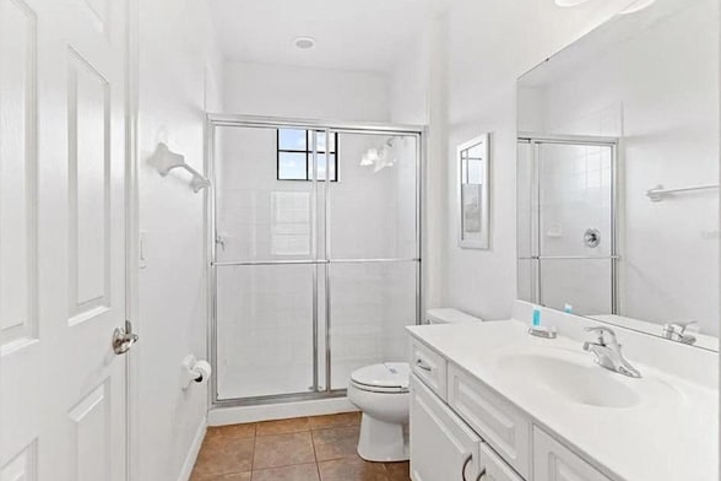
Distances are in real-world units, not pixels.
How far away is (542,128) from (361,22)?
1581 millimetres

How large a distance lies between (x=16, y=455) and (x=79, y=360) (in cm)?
25

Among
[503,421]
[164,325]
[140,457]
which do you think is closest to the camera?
[503,421]

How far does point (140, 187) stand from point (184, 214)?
26.2 inches

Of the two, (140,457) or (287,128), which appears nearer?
(140,457)

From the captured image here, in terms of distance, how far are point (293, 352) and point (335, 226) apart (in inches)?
36.9

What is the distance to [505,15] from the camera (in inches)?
78.7

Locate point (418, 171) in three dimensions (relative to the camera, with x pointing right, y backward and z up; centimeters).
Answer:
(40, -287, 48)

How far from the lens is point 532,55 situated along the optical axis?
1.82 metres

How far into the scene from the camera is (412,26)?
2798 millimetres

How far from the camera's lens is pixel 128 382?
1.24 metres

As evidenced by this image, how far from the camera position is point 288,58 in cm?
330

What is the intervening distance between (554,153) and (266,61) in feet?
8.34

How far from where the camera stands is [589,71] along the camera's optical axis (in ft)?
4.97

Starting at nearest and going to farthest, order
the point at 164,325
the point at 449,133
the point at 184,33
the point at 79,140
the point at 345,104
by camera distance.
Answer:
1. the point at 79,140
2. the point at 164,325
3. the point at 184,33
4. the point at 449,133
5. the point at 345,104

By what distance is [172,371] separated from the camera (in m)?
1.74

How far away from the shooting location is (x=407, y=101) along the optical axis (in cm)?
317

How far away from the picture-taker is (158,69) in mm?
1516

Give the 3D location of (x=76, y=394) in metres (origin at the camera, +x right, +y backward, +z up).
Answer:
(-0.62, -0.90, -0.34)

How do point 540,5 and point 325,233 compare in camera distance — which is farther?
point 325,233

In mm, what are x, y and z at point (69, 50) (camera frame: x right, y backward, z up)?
(-618, -862, 403)

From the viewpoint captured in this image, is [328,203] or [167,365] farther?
[328,203]

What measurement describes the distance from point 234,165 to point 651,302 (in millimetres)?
2393
